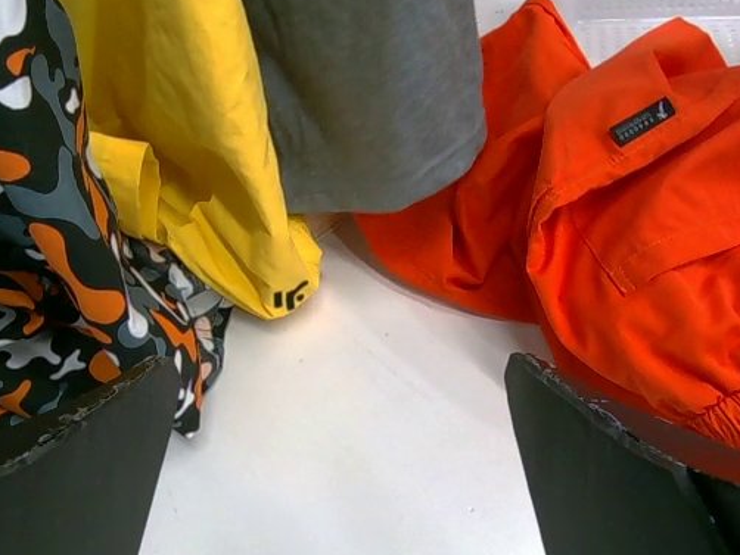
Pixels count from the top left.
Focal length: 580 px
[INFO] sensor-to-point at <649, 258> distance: 33.3 centimeters
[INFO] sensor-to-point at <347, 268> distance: 48.8 centimeters
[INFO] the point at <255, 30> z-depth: 35.0 centimeters
